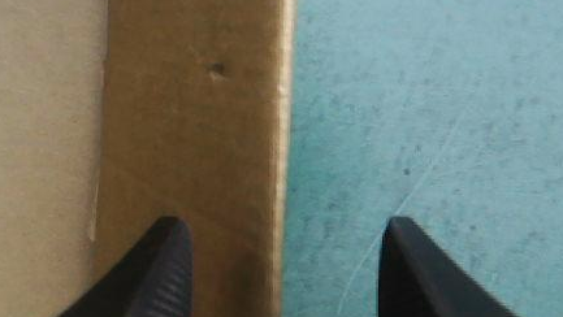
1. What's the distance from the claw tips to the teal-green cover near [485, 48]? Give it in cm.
approximately 14.0 centimeters
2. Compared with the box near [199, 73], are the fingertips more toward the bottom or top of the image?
bottom
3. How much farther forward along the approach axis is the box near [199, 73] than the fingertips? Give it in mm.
approximately 36 millimeters
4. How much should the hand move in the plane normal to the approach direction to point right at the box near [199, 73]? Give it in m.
0.019 meters left, 0.026 meters up
